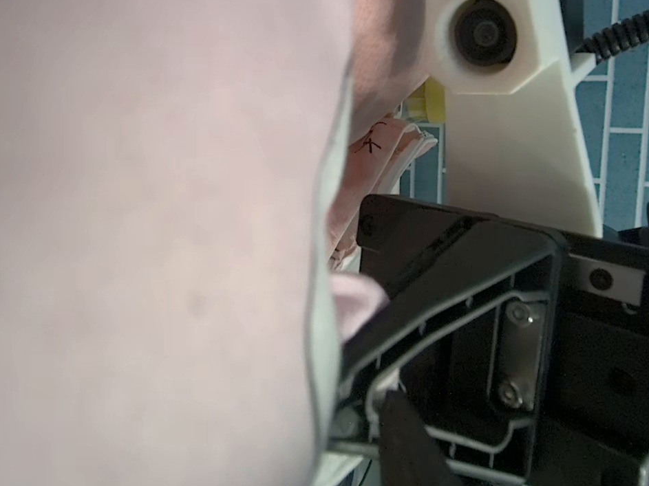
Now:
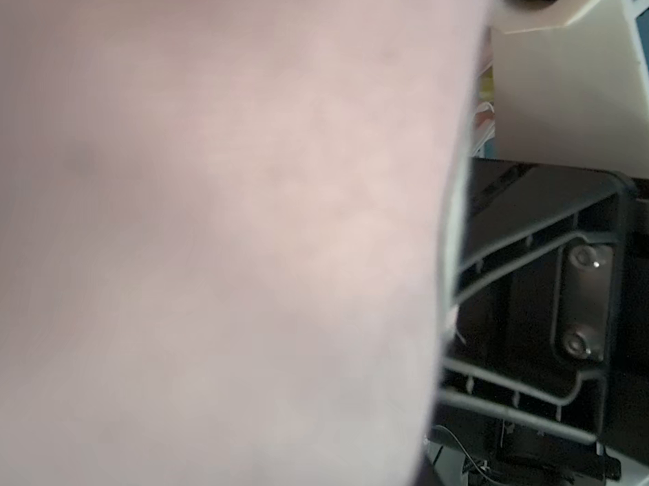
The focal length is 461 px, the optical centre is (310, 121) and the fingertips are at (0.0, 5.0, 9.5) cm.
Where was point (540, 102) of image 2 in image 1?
[487, 160]
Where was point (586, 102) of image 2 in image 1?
[527, 163]
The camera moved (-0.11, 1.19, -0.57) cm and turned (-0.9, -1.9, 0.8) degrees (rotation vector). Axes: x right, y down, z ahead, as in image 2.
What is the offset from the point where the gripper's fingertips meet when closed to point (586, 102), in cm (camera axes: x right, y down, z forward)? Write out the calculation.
Same point in image 1: (527, 163)
Lens distortion: small, but non-square pixels can throw off triangulation
Depth by eye ≈ 12.9 cm
Right of the camera = (x - centre x) × depth / focal length = (586 - 310) × 12.9 / 461 = 7.7 cm
Down from the camera = (y - centre y) × depth / focal length = (102 - 121) × 12.9 / 461 = -0.5 cm
Offset = (right, down, depth) - fingertips = (7.7, -0.5, 12.9) - (0.0, 5.0, 9.5) = (7.7, -5.5, 3.4) cm
If I closed now, would that point be between the fingertips? no
